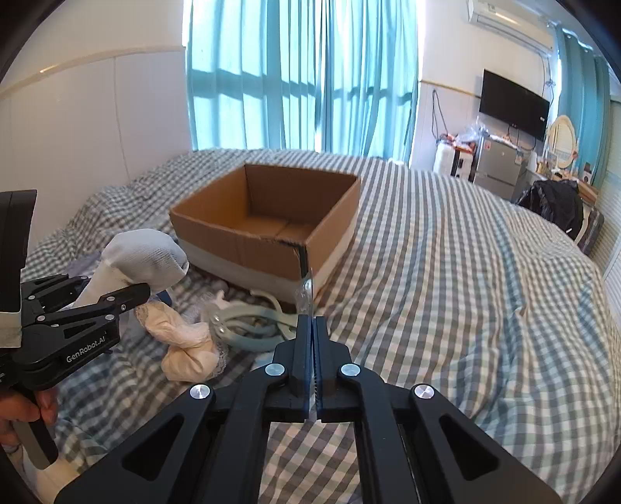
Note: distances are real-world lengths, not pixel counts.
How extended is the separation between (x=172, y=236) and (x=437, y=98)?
2277 millimetres

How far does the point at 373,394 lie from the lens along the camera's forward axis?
0.063 m

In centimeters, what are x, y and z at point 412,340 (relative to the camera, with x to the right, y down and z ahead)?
(10.9, 8.6, 22.9)

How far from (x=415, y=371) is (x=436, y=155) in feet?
6.850

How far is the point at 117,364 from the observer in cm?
20.1

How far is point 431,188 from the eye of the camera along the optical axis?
20.05 inches

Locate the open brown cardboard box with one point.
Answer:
[272,233]

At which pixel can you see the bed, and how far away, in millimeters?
[466,291], 277 millimeters

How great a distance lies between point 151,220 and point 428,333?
587mm

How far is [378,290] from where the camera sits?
0.305 meters

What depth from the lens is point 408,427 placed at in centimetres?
5.6

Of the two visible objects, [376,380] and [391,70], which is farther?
[391,70]

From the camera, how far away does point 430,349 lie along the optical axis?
0.712ft

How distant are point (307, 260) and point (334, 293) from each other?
3.96 inches

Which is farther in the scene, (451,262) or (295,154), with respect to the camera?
(295,154)

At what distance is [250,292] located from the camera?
30.7 cm

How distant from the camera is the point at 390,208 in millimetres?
468

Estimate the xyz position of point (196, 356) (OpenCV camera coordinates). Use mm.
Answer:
(-97, 82, 177)

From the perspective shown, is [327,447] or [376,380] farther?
[327,447]
